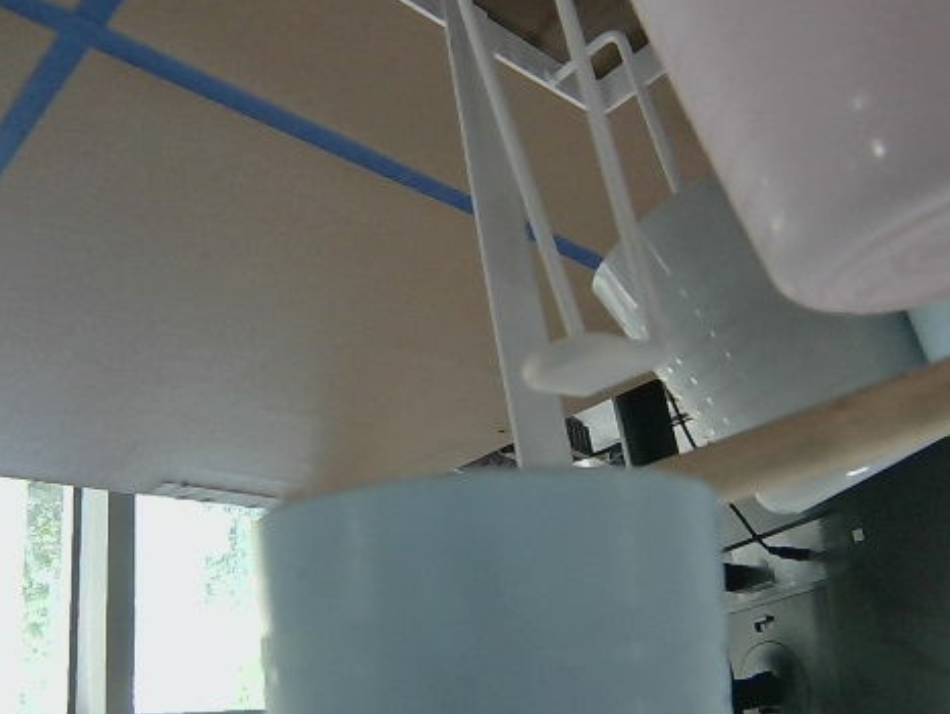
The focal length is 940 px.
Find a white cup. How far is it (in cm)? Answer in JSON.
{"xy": [496, 643], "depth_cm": 9.3}
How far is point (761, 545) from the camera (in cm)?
68.8
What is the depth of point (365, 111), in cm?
33.3
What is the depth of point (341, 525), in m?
0.100
